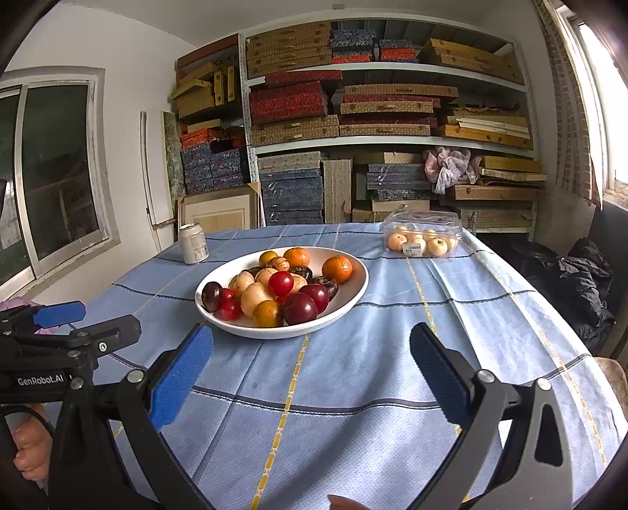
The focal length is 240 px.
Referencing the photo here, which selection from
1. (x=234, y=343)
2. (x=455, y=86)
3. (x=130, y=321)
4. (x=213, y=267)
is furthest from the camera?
(x=455, y=86)

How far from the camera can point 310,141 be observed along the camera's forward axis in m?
1.278

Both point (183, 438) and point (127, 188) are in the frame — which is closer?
point (183, 438)

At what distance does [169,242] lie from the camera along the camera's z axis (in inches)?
60.40

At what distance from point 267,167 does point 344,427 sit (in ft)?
4.818

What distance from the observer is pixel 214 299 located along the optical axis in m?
0.293

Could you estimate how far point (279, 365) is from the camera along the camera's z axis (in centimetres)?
23.8

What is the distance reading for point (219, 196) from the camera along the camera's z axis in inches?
56.63

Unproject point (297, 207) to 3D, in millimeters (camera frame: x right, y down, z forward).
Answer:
(-81, -315, 1474)

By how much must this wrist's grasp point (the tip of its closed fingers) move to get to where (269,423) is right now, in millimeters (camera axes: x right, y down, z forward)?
(-37, 107, 43)

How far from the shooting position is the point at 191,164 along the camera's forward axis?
153.5cm

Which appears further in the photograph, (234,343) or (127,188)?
(127,188)

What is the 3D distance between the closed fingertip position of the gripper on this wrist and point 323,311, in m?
0.188

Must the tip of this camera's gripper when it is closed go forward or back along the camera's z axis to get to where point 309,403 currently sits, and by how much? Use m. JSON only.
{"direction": "forward", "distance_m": 0.061}

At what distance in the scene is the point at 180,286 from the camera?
0.426 meters

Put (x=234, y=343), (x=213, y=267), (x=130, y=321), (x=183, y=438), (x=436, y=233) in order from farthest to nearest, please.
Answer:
1. (x=213, y=267)
2. (x=436, y=233)
3. (x=234, y=343)
4. (x=183, y=438)
5. (x=130, y=321)

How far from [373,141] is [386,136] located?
82mm

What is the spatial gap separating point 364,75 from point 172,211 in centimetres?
160.5

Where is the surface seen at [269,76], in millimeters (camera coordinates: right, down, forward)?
(-222, -994, 1030)

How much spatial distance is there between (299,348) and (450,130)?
4.454 feet

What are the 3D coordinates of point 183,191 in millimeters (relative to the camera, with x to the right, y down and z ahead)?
(-963, -511, 1600)

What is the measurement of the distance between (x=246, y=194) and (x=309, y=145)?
482 mm

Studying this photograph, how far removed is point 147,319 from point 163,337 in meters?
0.073

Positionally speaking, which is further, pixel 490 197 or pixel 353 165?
pixel 353 165

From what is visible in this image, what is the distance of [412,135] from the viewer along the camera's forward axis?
1.137 m

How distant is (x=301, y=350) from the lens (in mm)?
257

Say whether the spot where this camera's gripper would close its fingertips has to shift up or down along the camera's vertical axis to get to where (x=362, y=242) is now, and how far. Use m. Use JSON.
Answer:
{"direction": "up", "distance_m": 0.075}
